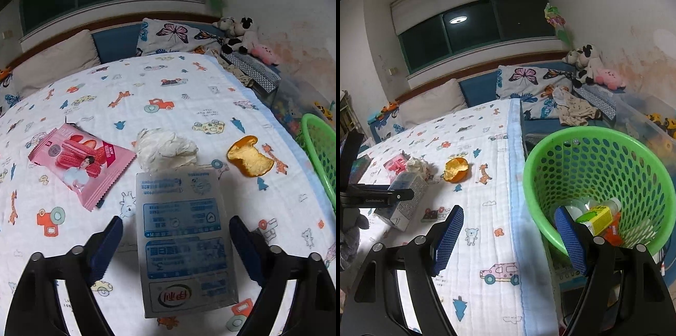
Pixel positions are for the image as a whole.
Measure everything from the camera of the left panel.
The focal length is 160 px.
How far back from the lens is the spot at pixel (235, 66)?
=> 32.2 inches
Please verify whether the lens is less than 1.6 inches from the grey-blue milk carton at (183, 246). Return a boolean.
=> false
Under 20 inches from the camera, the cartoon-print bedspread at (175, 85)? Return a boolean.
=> true
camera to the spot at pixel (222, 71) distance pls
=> 12.7 inches
